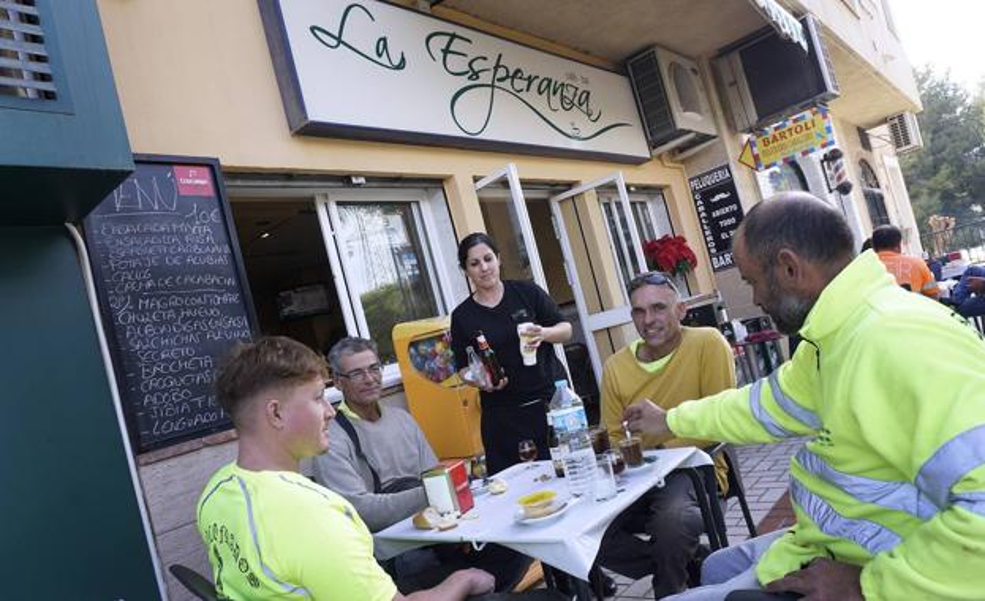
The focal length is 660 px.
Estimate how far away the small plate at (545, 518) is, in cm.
205.9
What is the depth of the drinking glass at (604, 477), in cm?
215.6
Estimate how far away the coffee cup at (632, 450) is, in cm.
241.2
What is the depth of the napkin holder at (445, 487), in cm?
235.0
